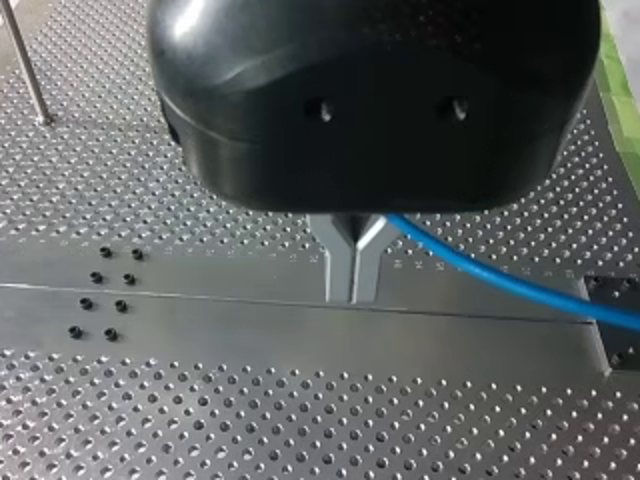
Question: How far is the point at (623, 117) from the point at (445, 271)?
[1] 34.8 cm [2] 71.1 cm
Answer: 1

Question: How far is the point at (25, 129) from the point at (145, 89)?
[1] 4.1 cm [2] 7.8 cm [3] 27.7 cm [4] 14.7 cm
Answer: 4

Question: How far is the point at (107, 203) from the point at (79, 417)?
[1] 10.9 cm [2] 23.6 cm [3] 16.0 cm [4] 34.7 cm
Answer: 2

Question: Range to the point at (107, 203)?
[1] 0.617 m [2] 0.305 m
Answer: 1

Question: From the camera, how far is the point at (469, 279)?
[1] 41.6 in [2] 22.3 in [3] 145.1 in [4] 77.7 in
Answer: 2

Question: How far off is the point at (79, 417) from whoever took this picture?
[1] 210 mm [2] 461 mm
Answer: 2

